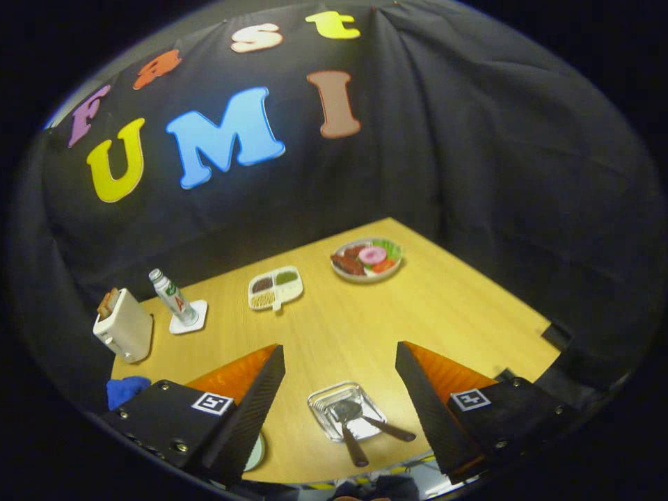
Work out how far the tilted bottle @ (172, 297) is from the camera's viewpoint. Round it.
around 18 in
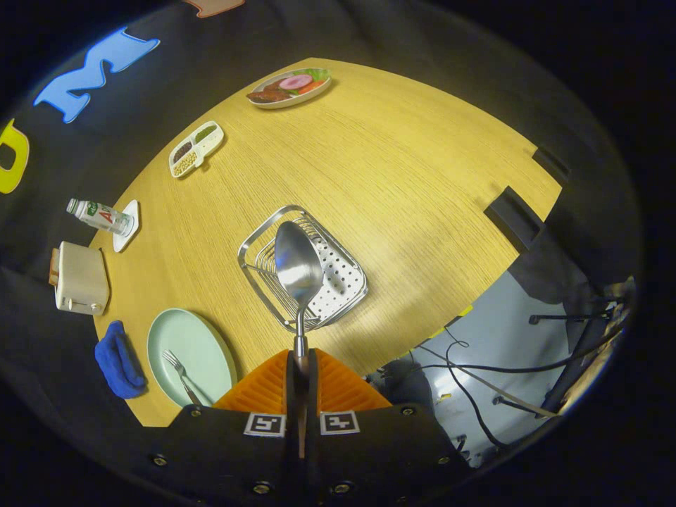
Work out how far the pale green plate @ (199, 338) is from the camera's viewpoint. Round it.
around 10 in
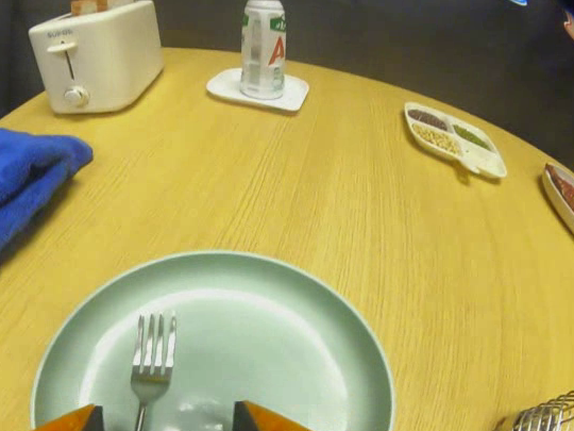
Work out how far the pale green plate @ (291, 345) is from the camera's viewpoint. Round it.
around 8 in
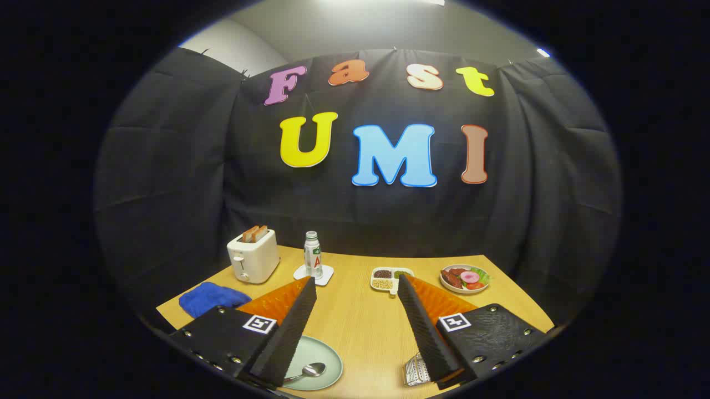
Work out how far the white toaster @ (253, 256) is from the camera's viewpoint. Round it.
around 18 in
